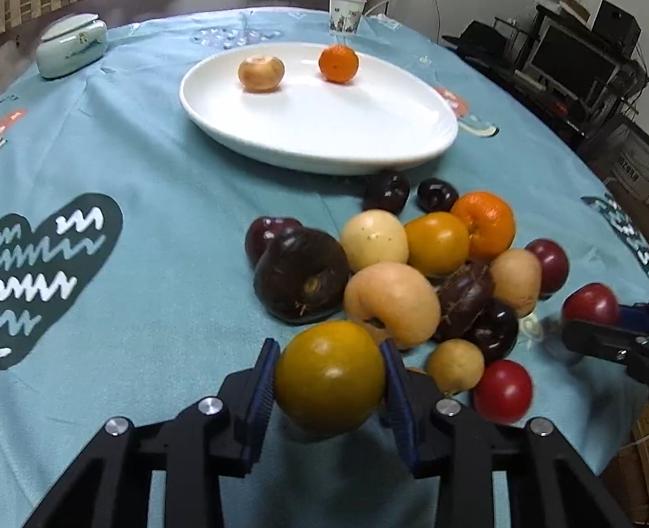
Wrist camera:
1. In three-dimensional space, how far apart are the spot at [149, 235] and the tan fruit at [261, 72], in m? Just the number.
0.193
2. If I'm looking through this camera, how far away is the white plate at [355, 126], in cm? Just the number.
26.7
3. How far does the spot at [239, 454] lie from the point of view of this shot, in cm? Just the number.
6.6
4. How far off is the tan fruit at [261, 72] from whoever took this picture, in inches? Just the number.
10.3
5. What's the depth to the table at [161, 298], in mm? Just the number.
148
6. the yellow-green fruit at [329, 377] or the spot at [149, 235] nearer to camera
yellow-green fruit at [329, 377]
